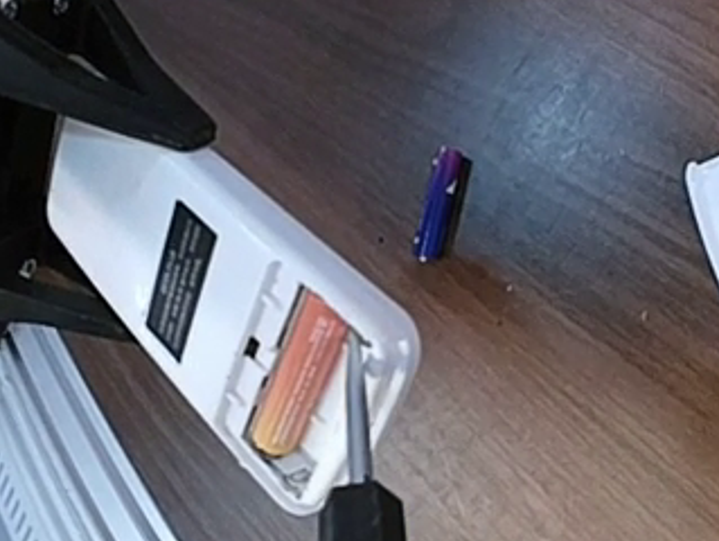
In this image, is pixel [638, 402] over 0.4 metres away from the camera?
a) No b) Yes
a

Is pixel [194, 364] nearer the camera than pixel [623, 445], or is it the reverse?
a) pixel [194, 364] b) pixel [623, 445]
a

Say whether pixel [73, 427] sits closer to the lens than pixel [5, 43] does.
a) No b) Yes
a

